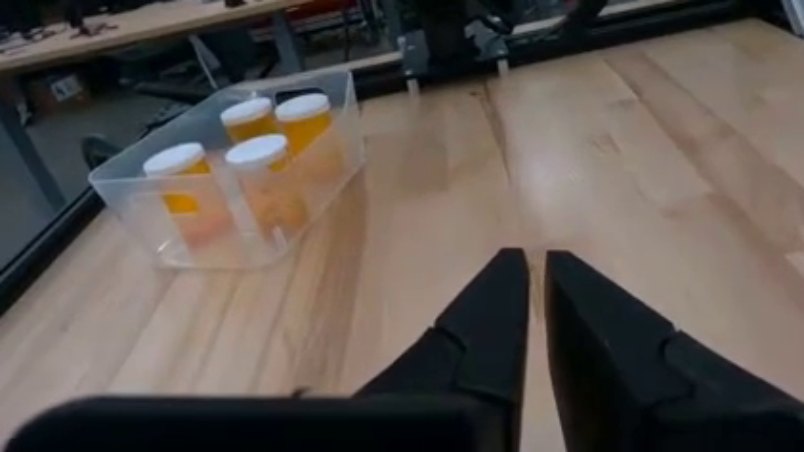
Please report the left/right offset of the white cap located at <182, 155> from the gripper. Report lengths in centimeters.
left 24.9
would 20 cm of forward travel leave the gripper short of the white cap located at <182, 155>
Answer yes or no.
Yes
